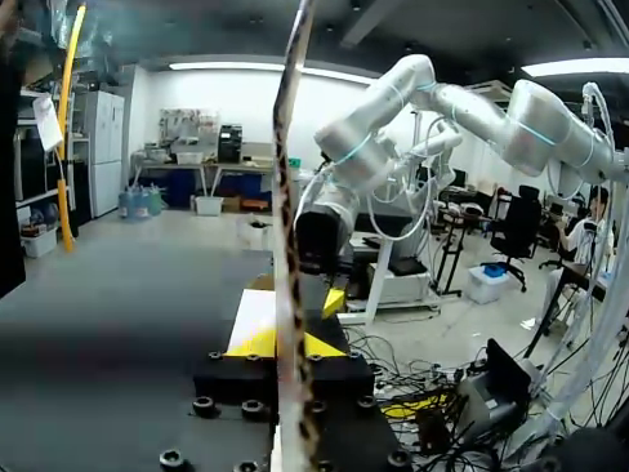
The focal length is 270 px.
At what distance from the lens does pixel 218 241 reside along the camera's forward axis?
113.36 inches

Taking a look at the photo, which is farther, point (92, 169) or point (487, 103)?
point (92, 169)

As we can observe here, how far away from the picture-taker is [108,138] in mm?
3130

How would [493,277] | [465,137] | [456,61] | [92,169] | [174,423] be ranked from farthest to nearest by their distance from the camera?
1. [465,137]
2. [456,61]
3. [92,169]
4. [493,277]
5. [174,423]

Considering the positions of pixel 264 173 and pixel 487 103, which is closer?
pixel 487 103

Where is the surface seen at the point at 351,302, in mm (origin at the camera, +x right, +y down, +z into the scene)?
(257, 455, 1828)

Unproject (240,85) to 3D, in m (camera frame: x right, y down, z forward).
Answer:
(-1.297, -2.754, 4.306)

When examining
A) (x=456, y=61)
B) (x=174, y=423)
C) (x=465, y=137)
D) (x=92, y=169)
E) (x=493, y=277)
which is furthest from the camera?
(x=465, y=137)

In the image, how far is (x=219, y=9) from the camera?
9.688 ft

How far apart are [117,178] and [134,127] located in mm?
1010

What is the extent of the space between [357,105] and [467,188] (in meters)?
5.870

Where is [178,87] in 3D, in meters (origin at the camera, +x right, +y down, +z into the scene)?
(-2.501, -2.833, 4.118)

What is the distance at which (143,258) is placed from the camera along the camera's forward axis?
0.573 m

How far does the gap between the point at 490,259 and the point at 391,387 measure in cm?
310.3

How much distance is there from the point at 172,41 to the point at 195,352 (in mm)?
5226

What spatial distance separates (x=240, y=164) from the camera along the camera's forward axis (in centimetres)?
410.1

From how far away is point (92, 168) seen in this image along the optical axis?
9.358 ft

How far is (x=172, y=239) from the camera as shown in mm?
2776

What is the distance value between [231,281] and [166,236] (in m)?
2.780

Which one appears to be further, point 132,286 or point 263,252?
point 263,252

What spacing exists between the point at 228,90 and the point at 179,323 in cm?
499.3

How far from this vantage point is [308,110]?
4.549m

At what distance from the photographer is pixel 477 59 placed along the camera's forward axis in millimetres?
3499
